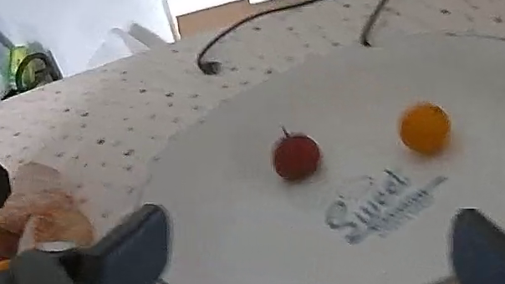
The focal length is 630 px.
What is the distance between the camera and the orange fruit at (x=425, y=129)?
From where the picture was taken, the orange fruit at (x=425, y=129) is about 29.6cm away.
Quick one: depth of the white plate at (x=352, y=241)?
From the viewpoint of this photo, the white plate at (x=352, y=241) is 26.4cm away.
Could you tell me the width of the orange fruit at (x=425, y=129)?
Width-wise, the orange fruit at (x=425, y=129) comes in at 2.5cm.
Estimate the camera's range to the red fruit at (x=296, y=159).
Looking through the camera, the red fruit at (x=296, y=159) is about 31.6cm away.
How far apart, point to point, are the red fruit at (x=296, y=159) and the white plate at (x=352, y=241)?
The red fruit at (x=296, y=159) and the white plate at (x=352, y=241) sit about 6.5cm from each other.
